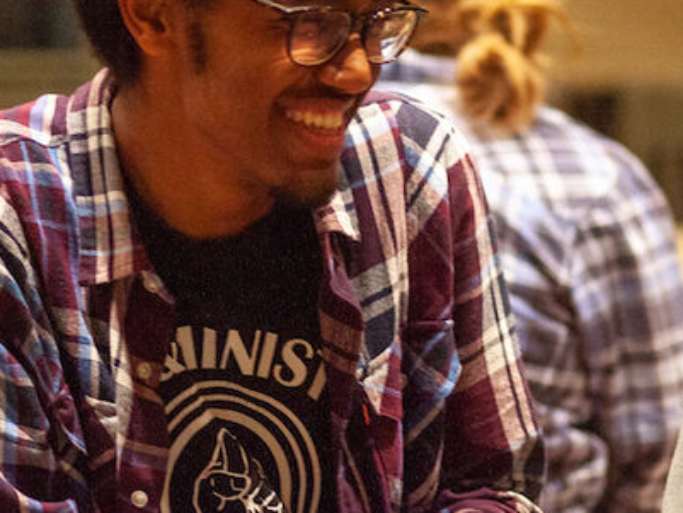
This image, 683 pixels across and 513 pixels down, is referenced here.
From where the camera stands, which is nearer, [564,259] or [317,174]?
[317,174]

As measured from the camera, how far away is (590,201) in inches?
84.4

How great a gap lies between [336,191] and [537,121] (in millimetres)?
827

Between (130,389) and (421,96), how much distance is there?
864 mm

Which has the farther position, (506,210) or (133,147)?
(506,210)

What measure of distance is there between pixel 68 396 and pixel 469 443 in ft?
1.09

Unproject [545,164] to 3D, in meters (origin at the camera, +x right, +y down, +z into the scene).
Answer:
(0.24, -0.11, 2.15)

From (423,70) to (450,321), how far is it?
77 cm

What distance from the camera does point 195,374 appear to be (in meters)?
1.40

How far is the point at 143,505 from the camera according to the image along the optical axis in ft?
4.49

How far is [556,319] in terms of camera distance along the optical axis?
6.97 ft

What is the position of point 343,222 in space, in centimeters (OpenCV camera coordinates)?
(0, -3, 142)

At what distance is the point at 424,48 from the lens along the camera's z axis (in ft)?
7.38

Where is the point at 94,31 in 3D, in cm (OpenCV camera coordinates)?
(-19, -18, 144)

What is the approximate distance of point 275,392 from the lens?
1.41 meters

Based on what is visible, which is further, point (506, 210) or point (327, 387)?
point (506, 210)

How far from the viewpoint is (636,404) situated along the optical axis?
2170mm

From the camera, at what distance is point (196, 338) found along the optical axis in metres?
1.41

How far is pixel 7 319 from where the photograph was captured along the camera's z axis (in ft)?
4.39

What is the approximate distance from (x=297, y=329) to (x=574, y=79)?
2225mm

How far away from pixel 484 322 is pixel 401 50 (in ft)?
0.79
